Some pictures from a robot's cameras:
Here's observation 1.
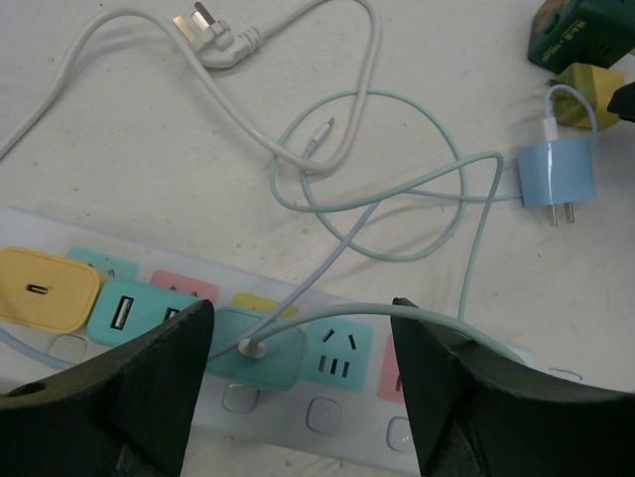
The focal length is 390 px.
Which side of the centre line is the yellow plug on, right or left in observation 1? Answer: Left
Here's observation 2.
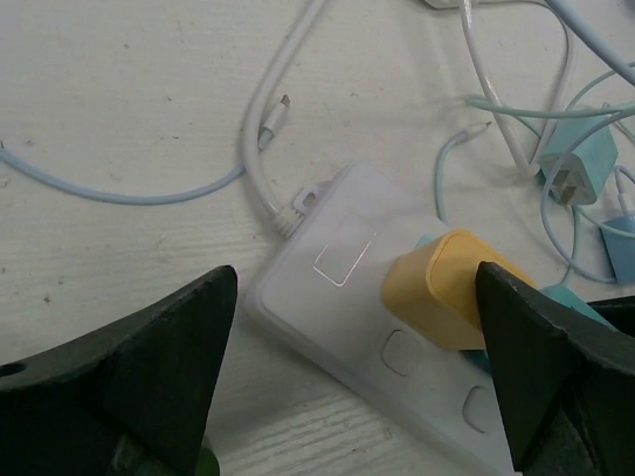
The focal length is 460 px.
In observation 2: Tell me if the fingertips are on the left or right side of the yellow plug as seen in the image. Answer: Left
